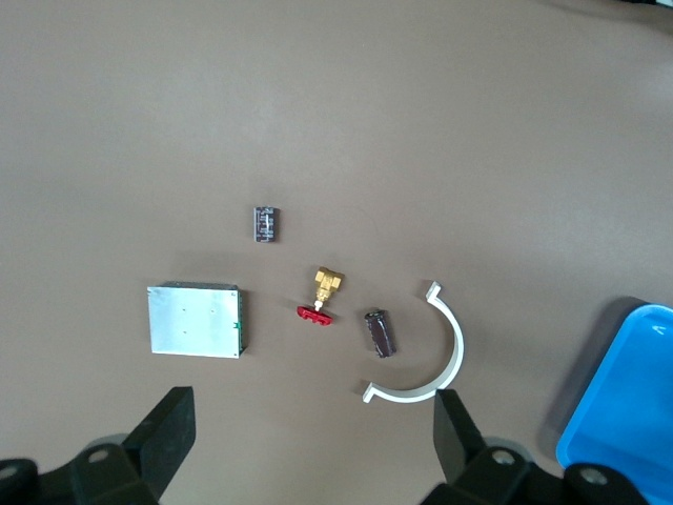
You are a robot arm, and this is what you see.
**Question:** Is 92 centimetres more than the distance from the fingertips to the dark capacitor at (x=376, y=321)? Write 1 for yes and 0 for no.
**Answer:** 1

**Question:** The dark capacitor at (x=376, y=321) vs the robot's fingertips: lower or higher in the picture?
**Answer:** higher

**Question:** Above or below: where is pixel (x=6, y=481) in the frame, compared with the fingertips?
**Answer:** below

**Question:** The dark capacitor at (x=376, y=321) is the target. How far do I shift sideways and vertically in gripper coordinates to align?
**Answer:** right 6.1 centimetres, down 6.1 centimetres

